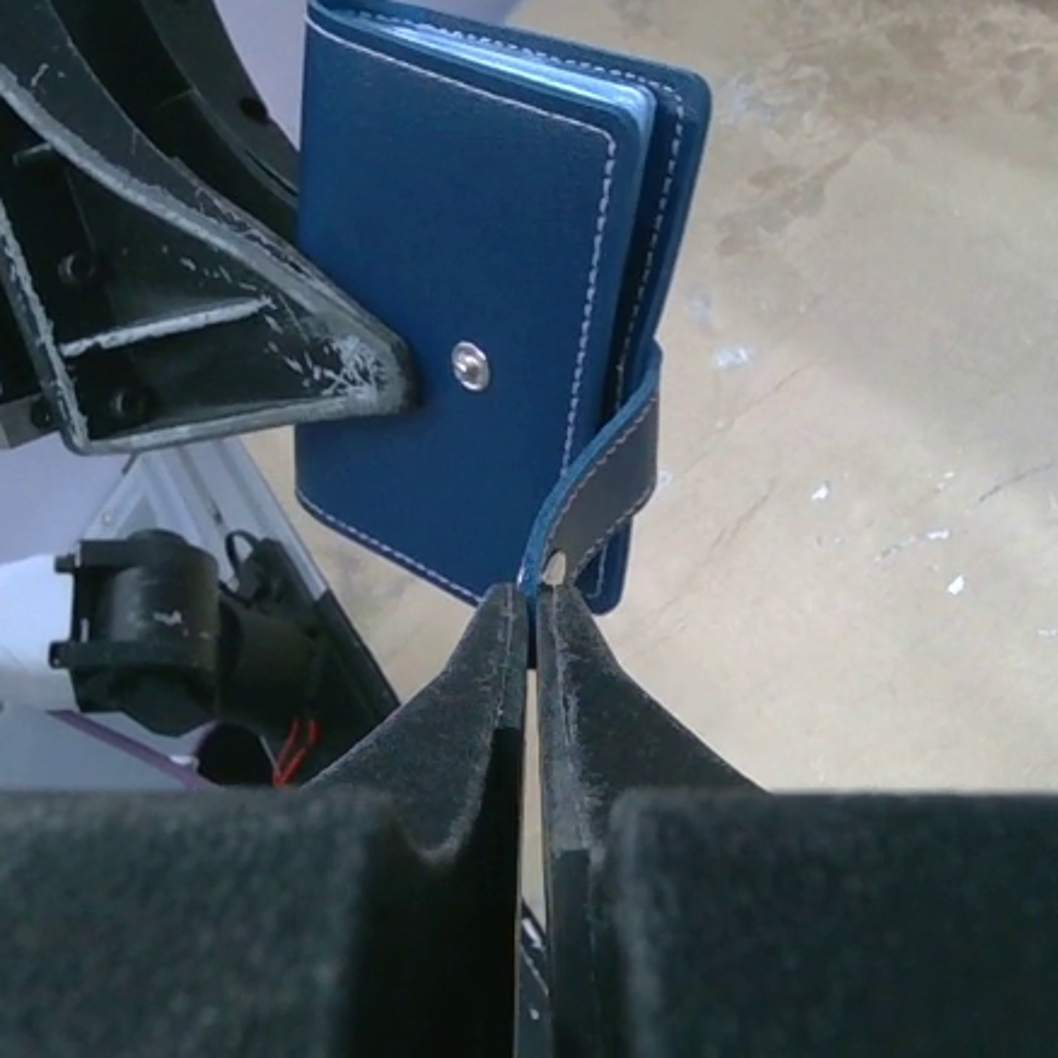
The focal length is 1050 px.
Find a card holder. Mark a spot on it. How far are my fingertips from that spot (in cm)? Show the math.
Where the fingertips would meet: at (532, 603), depth ≈ 15.0 cm
Card holder: at (498, 141), depth ≈ 16.5 cm
Forward = object depth - fingertip depth = 16.5 - 15.0 = 1.5 cm
Right of the fingertips ≈ -0.5 cm
Down from the fingertips ≈ -7.1 cm
Straight-line distance = √(forward² + right² + down²) = √(1.5² + (-0.5)² + (-7.1)²) = 7.3 cm
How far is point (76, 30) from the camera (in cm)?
22.2
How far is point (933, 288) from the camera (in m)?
0.445
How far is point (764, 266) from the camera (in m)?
0.503
